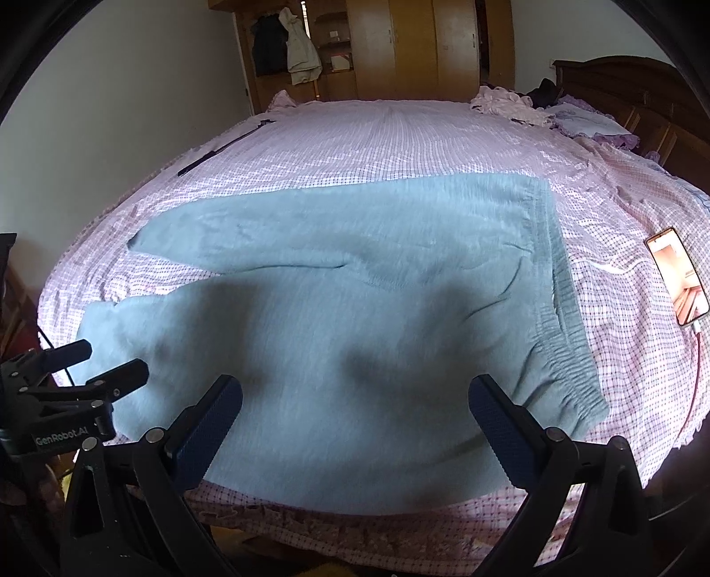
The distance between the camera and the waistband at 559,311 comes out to 197 mm.
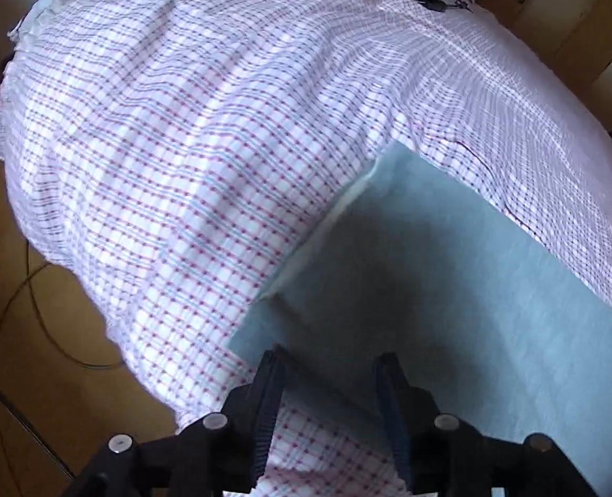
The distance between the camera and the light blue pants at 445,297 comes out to 155 mm.
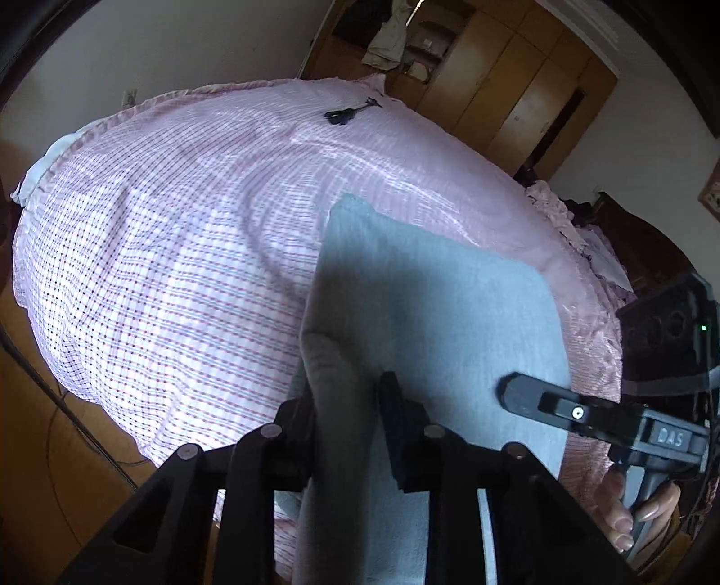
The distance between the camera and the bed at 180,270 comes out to 177 mm.
